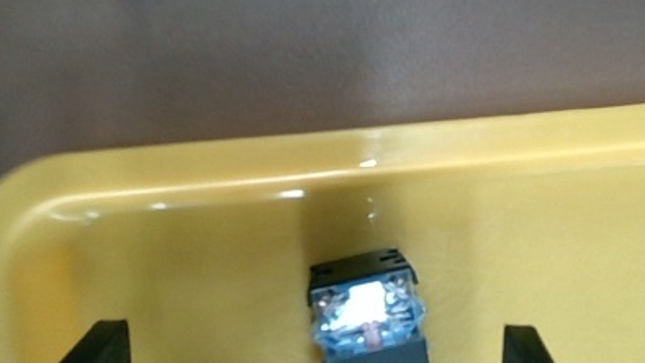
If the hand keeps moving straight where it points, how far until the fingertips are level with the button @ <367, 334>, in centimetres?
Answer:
approximately 3.7 centimetres
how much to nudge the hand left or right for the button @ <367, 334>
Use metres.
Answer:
right by 0.012 metres
